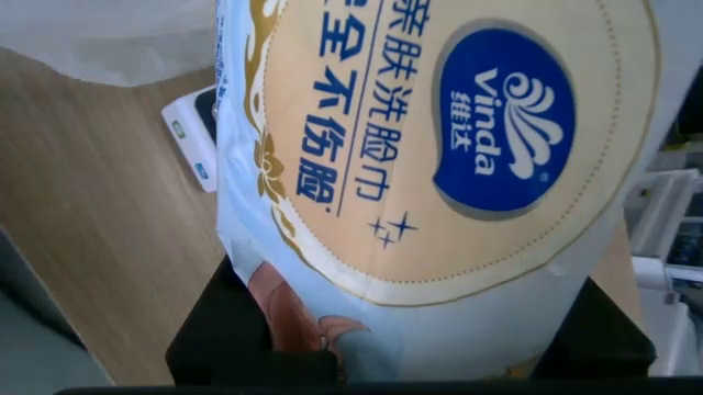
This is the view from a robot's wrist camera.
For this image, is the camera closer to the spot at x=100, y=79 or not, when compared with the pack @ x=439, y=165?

Nope

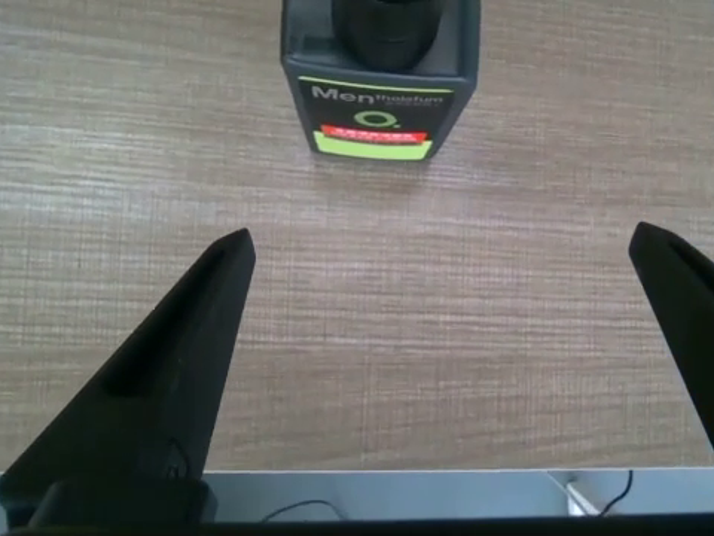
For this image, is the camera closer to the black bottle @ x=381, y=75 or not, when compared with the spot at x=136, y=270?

Yep

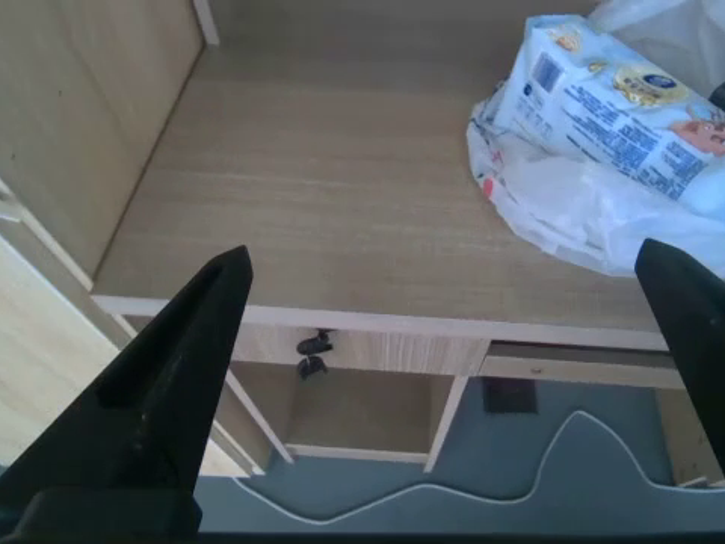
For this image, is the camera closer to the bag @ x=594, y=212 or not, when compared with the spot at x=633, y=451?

Yep

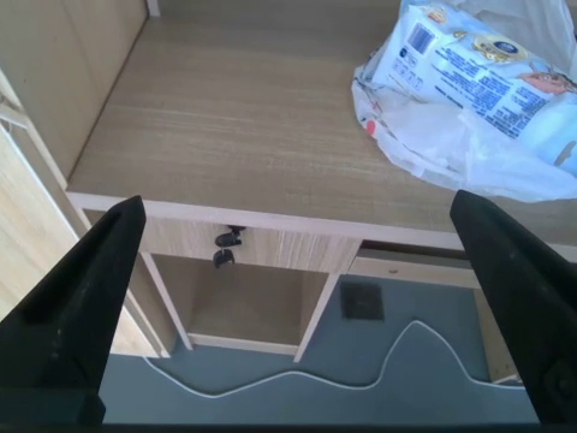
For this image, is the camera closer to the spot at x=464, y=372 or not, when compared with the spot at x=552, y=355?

Nope

